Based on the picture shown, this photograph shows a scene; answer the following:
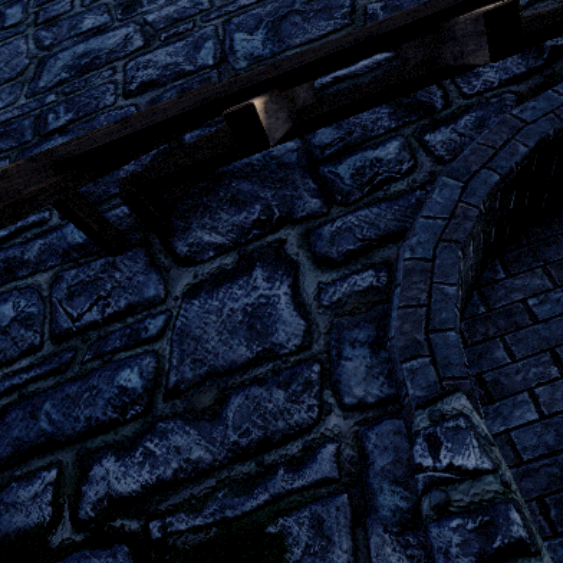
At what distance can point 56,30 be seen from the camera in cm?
497

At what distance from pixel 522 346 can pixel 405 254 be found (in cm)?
113

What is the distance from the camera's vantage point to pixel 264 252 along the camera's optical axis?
274 centimetres

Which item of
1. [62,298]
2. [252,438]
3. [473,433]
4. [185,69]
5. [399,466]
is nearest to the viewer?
[473,433]

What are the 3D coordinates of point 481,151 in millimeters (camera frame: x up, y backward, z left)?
(725, -2497, -1135)

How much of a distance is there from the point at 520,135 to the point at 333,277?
4.31ft

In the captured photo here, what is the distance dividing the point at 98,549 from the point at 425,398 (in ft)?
5.46

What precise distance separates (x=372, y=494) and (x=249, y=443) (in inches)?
24.9

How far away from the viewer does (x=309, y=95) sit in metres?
3.09

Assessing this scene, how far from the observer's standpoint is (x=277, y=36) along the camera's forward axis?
3.79m

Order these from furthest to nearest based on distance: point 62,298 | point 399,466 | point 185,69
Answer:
point 185,69, point 62,298, point 399,466

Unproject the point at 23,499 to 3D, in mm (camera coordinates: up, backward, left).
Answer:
(-1110, -2447, 1287)

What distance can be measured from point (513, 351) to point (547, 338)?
0.23 meters

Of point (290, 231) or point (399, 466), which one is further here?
point (290, 231)

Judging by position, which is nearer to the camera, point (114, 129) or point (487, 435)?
point (487, 435)

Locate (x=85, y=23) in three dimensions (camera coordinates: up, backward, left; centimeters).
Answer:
(252, -487, 188)

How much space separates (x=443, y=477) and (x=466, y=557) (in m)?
0.27

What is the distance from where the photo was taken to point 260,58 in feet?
12.2

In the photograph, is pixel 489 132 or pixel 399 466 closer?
pixel 399 466

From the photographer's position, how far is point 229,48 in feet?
12.9

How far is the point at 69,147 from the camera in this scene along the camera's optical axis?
2513 millimetres

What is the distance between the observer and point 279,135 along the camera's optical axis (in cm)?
218

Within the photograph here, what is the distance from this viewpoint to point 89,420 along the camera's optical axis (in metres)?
2.56
